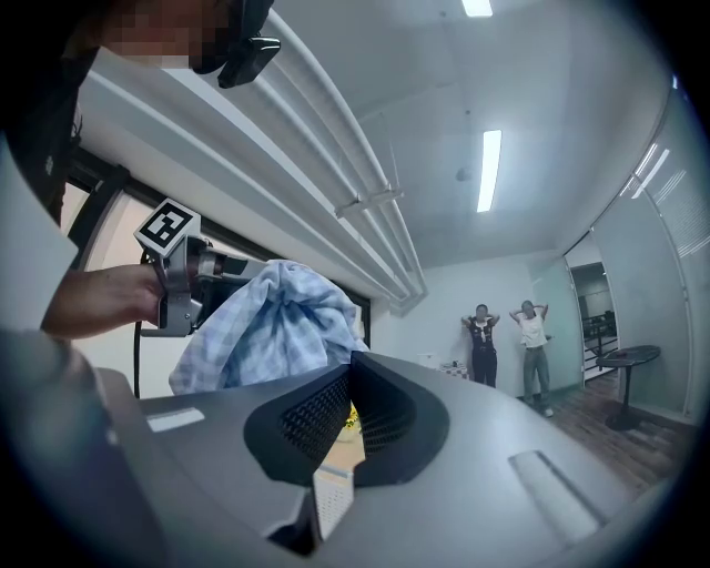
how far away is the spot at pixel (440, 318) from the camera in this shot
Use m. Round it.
2.46 metres
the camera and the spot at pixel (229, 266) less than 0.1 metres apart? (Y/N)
N
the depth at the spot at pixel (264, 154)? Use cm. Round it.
65 centimetres
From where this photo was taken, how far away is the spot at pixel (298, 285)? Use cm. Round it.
19 centimetres
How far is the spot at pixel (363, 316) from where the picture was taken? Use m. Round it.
2.09 metres
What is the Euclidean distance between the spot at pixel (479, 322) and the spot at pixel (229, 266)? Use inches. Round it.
108 inches
